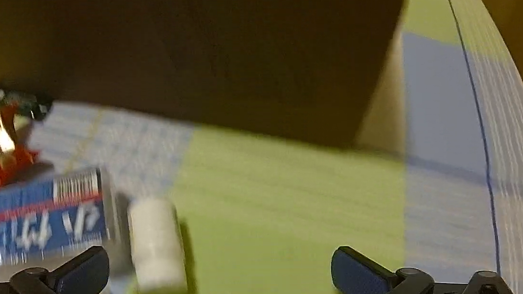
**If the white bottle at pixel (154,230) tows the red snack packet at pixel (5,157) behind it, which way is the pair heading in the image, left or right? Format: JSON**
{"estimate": "right"}

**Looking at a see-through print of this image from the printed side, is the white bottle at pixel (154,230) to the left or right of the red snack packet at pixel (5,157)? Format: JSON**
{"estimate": "right"}

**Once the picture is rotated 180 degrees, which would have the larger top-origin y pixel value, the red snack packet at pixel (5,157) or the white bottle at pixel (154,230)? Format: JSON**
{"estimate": "the red snack packet"}

